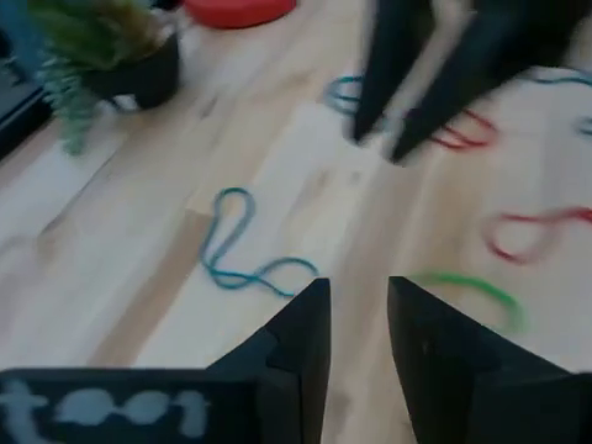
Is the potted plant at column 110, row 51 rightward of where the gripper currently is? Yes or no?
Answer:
no
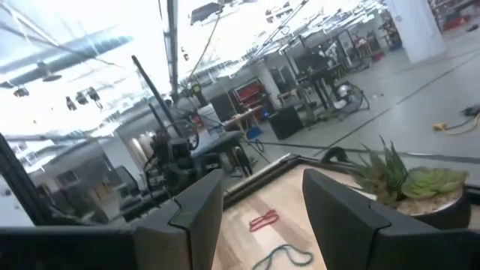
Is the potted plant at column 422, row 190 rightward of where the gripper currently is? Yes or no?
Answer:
yes
